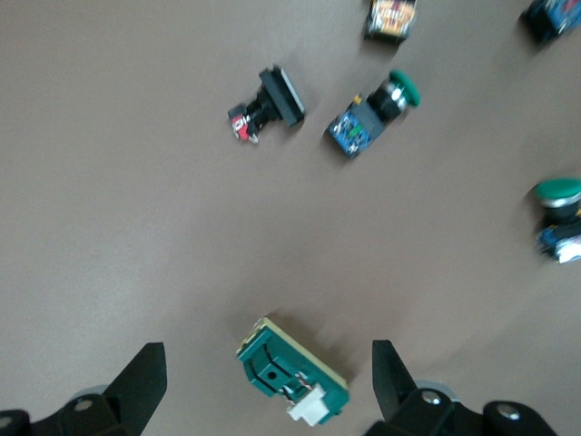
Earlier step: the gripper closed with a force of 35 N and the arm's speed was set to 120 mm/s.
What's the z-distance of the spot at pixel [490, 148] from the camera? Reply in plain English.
It's 13.2 inches away.

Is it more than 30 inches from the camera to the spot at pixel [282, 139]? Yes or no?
No.

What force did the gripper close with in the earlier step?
The gripper closed with a force of 35 N.

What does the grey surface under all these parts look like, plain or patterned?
The grey surface is plain, with no printed pattern on it.

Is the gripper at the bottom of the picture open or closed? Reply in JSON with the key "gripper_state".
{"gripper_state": "open"}

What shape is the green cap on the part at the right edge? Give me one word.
Round

